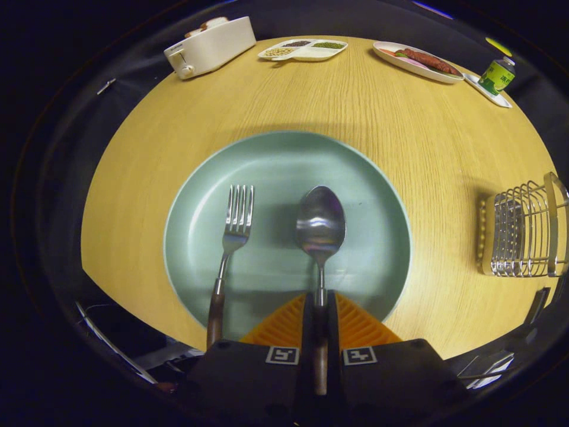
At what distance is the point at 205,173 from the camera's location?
0.174 metres

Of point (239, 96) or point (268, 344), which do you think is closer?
point (268, 344)

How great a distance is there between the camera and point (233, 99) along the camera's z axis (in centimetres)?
23.6

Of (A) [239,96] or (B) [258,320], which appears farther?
(A) [239,96]

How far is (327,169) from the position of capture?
164 mm

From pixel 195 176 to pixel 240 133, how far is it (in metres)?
0.083

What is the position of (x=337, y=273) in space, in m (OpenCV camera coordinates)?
(0.041, 0.055, 0.145)

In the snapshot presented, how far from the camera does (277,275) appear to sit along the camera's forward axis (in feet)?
0.514

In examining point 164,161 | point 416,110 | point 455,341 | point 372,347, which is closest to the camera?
point 372,347

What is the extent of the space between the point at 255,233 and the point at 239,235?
1.5 cm

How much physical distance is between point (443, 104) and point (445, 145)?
0.106 m

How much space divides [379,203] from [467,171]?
0.436 feet

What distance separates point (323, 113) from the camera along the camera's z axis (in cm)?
19.5

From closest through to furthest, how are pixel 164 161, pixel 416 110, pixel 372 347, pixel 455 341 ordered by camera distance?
pixel 372 347
pixel 455 341
pixel 416 110
pixel 164 161

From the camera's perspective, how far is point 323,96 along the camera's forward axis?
204mm

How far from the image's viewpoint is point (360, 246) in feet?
0.479

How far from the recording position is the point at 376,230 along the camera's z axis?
5.70 inches

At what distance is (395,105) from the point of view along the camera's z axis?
18.0 cm

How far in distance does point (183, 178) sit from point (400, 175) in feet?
0.782

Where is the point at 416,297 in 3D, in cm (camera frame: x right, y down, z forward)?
(11.3, 8.6, 12.6)

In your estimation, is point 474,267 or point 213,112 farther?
point 213,112

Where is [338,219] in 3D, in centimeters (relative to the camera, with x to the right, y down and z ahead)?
(3.9, 0.5, 13.7)

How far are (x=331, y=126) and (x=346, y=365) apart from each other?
0.738 ft
